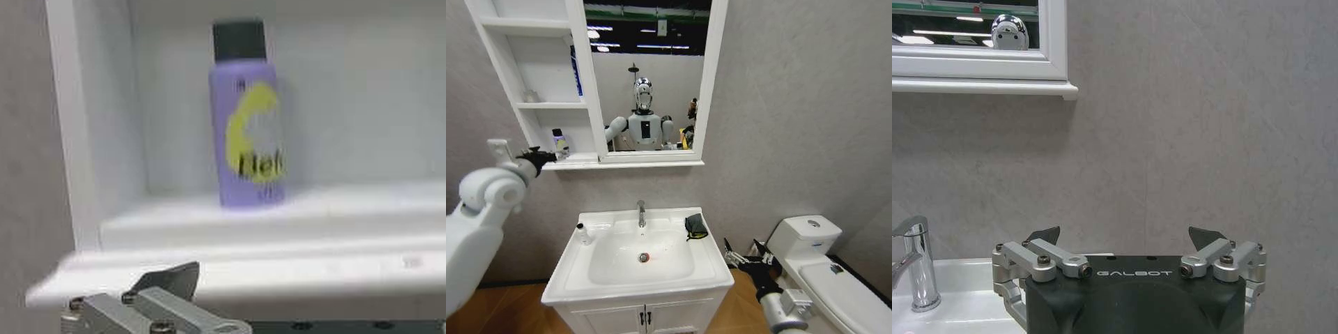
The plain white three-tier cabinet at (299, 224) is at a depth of 0.331 m.
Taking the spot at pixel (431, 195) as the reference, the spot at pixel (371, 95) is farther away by 0.062 m.
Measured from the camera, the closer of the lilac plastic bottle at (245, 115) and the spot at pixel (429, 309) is the lilac plastic bottle at (245, 115).
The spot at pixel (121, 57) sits 0.406 m from the camera.
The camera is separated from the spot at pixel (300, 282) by 0.310 m.
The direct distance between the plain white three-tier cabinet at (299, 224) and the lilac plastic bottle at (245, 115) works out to 0.078 m.
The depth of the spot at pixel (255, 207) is 0.357 m.
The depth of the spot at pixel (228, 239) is 0.342 m.
